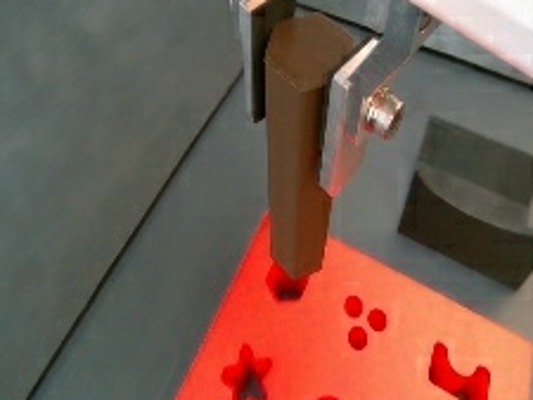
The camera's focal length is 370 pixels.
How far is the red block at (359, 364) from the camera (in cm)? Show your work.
Physical span ≈ 25.2 cm
Edge pixels: (195, 364), (529, 364)
Span in pixels = 529 − 195 = 334 px
Distance from the camera = focal length × physical span / span in pixels = 370 × 25.2 / 334 = 27.9 cm
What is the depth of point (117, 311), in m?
0.361
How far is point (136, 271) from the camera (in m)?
0.380
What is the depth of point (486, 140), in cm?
38.8
